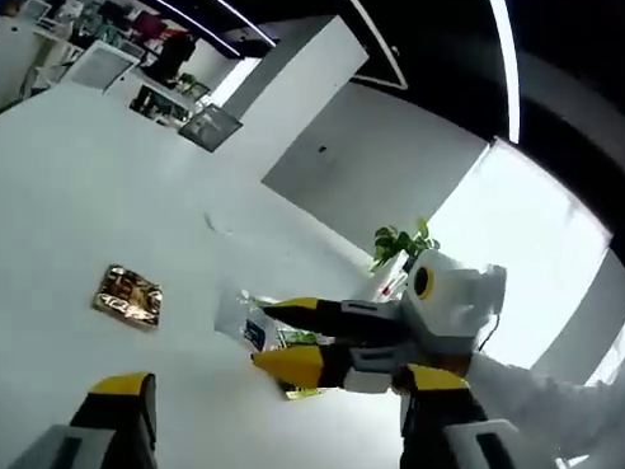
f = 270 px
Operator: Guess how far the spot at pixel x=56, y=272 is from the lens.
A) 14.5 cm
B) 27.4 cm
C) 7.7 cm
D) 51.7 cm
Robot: A
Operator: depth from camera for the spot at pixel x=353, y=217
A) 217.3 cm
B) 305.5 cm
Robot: B
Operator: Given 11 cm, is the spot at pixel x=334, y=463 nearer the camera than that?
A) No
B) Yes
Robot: A
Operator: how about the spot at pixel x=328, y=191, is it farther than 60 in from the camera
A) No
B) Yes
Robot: B
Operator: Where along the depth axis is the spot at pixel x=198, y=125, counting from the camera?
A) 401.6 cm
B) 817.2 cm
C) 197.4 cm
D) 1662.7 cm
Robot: C
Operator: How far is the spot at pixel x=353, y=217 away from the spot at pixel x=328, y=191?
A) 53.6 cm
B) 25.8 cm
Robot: A
